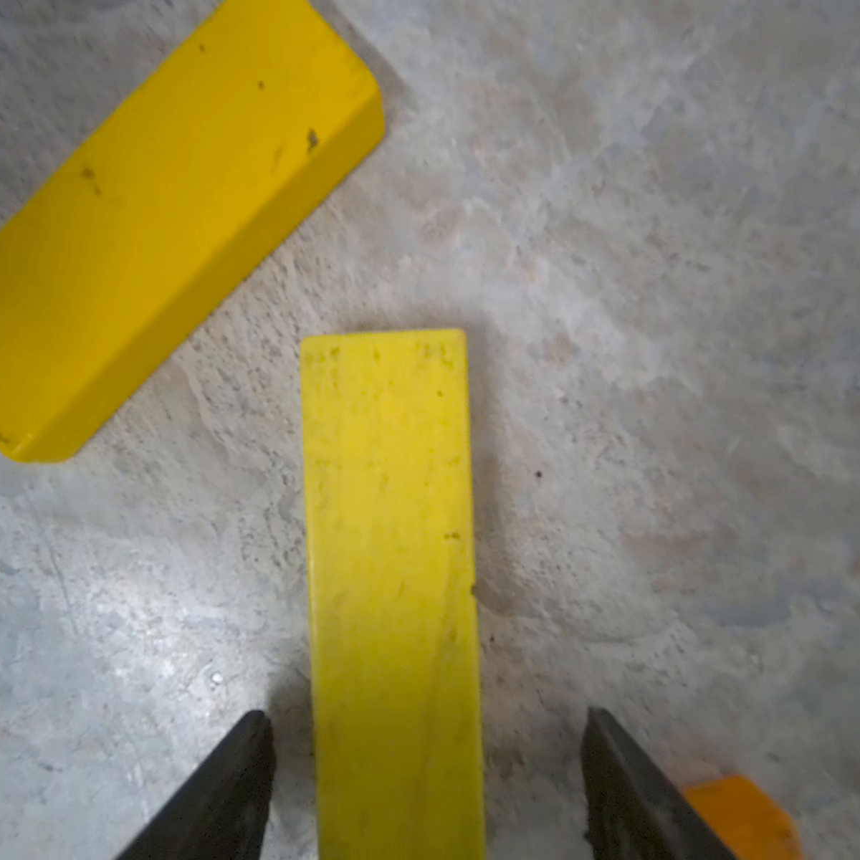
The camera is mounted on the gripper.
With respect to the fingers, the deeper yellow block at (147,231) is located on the left.
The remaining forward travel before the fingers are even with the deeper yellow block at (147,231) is 3.2cm.
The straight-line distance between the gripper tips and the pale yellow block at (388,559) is 3.8cm.
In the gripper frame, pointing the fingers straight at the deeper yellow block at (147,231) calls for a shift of 5.0cm left and 8.2cm up.
